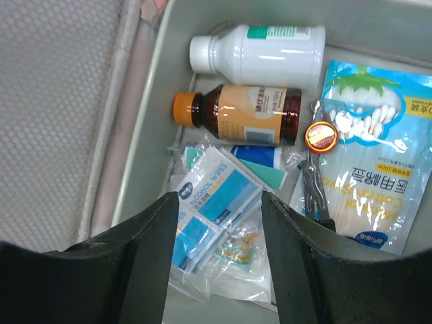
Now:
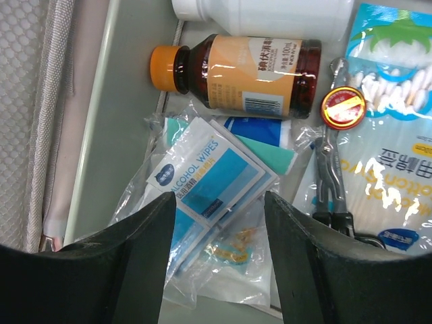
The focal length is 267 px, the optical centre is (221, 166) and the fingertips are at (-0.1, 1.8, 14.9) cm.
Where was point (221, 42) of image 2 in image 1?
[227, 91]
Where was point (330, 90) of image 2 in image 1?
[310, 124]
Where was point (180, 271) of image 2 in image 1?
[197, 269]
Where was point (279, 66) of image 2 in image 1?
[271, 108]
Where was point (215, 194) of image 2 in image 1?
[224, 206]
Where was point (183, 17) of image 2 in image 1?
[198, 71]
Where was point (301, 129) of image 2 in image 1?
[289, 154]
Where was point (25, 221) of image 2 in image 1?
[77, 227]
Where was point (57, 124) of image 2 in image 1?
[107, 153]
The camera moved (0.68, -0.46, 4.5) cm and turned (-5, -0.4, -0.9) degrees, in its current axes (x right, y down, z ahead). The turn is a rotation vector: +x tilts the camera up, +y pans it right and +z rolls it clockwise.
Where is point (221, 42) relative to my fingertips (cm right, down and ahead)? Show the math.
In image 1: (227, 91)
Lens distortion: small
With the camera's turn undone = (227, 91) rotated by (5, 0.4, 0.9) degrees = (230, 65)
Disparity in y = 65 - 42 = 23 px
Pixels from centre = 65 - 166 = -101 px
Depth = (focal length × move down - pixels from centre × move ahead) / disparity = (267 × (-0.46) - (-101) × 4.5) / 23 = (-122.82 - (-454.5)) / 23 = 331.68 / 23 = 14.4 cm
Right of the camera = (x - centre x) × depth / focal length = (221 - 221) × 14.4 / 267 = 0.0 cm
Down from the camera = (y - centre y) × depth / focal length = (42 - 166) × 14.4 / 267 = -6.7 cm
Offset = (right, down, depth) - fingertips = (0.0, -6.7, 14.4) - (-0.1, 1.8, 14.9) = (0.1, -8.5, -0.5) cm
Between the fingers? no
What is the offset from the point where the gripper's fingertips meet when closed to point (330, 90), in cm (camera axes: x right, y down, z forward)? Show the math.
In image 1: (310, 124)
Lens distortion: small
With the camera's turn undone = (310, 124) rotated by (5, 0.4, 0.9) degrees = (315, 101)
Disparity in x = 315 - 330 = -15 px
Pixels from centre = 315 - 221 = 94 px
Depth = (focal length × move right - pixels from centre × move ahead) / disparity = (267 × 0.68 - 94 × 4.5) / (-15) = (181.56 - 423) / (-15) = -241.44 / (-15) = 16.1 cm
Right of the camera = (x - centre x) × depth / focal length = (330 - 221) × 16.1 / 267 = 6.6 cm
Down from the camera = (y - centre y) × depth / focal length = (90 - 166) × 16.1 / 267 = -4.6 cm
Offset = (right, down, depth) - fingertips = (6.6, -4.6, 16.1) - (-0.1, 1.8, 14.9) = (6.7, -6.4, 1.2) cm
Between the fingers? no
